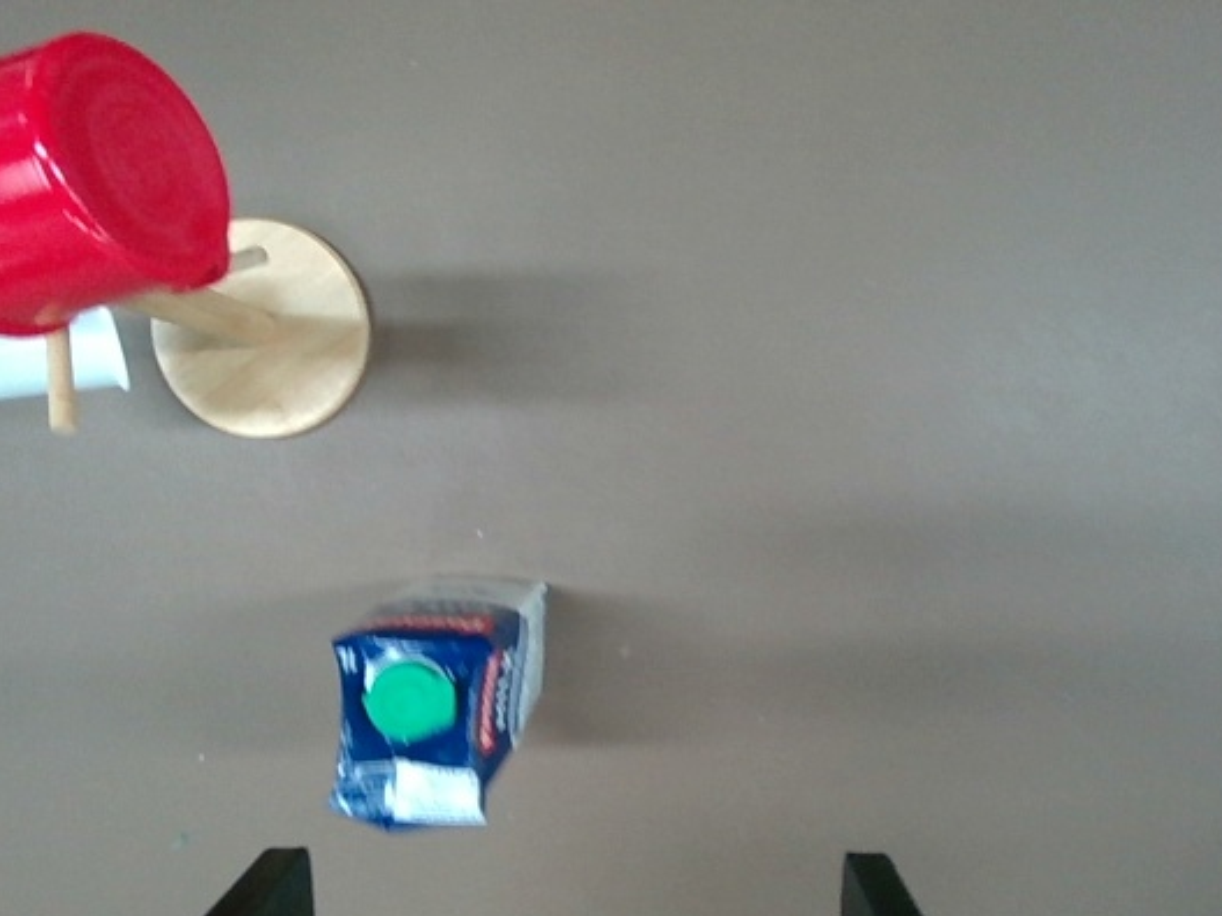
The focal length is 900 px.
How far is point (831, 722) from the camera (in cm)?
56.8
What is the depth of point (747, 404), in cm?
54.2
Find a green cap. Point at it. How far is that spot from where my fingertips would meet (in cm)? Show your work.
Where the fingertips would meet: at (577, 906), depth ≈ 16.4 cm
Green cap: at (411, 696), depth ≈ 35.9 cm
Forward = object depth - fingertip depth = 35.9 - 16.4 = 19.5 cm
Right of the fingertips ≈ -7.8 cm
Down from the fingertips ≈ -1.0 cm
Distance = √(forward² + right² + down²) = √(19.5² + (-7.8)² + (-1.0)²) = 21.0 cm
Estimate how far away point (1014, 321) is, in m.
0.538
